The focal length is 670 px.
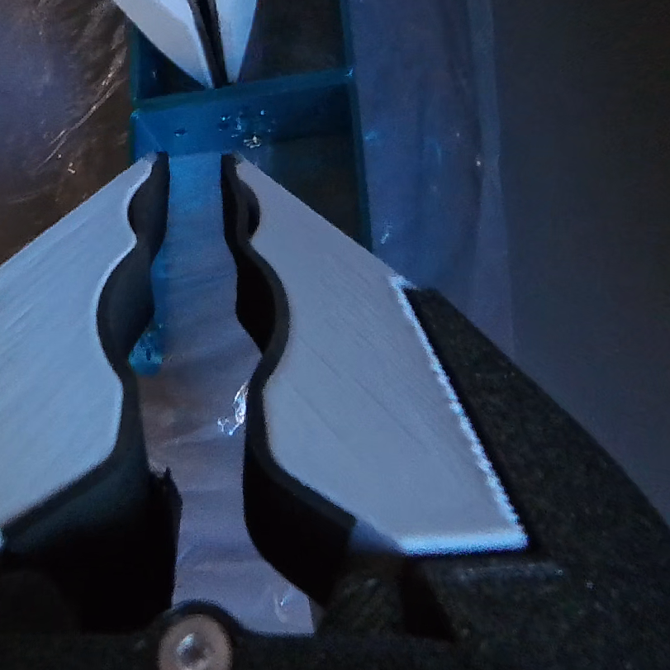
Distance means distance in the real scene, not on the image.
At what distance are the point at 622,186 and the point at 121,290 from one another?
125mm

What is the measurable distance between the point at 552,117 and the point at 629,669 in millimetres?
136

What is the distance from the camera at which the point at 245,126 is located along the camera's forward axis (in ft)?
0.539

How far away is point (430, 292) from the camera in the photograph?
10.0cm

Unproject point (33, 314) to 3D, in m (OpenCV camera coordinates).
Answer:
(-0.041, -0.003, 0.085)

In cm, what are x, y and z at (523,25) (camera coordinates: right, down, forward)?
(4.8, -8.1, 17.5)

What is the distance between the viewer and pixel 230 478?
16.3 cm

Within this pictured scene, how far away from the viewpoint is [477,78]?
17.4 cm

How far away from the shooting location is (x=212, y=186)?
0.174m

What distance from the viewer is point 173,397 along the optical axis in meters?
0.167

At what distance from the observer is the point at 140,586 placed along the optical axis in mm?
159

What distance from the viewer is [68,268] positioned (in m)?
0.093

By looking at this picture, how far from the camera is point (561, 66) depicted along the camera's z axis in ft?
0.568

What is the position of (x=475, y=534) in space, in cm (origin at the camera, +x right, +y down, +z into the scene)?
(1.2, 1.8, 7.2)
